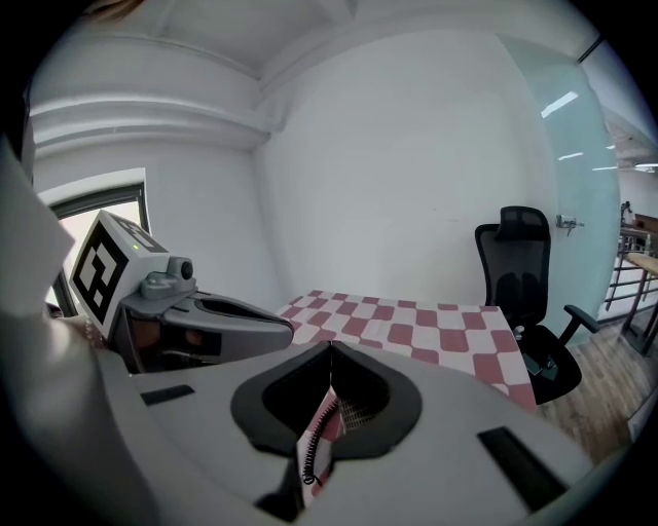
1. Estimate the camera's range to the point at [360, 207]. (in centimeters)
Around 104.3 cm.
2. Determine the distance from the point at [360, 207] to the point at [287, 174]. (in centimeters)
Around 73.7 cm.
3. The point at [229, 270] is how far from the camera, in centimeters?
Around 124.1 cm.
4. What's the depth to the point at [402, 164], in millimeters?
Around 829 mm.
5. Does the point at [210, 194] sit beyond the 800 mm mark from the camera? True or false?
True.
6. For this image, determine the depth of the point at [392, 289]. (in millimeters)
Around 1103 mm.
